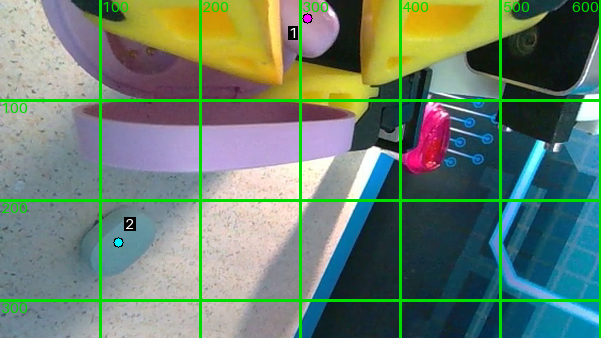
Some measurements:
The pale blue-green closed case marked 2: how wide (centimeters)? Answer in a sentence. To grasp the pale blue-green closed case marked 2, the gripper must open about 6.0 centimetres.
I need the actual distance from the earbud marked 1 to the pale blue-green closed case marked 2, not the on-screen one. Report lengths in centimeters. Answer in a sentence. In the real scene, the earbud marked 1 and the pale blue-green closed case marked 2 are separated by 29.7 centimetres, point to point.
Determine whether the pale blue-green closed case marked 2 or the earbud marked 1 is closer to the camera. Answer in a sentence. Of the pale blue-green closed case marked 2 and the earbud marked 1, the shallower in depth is the earbud.
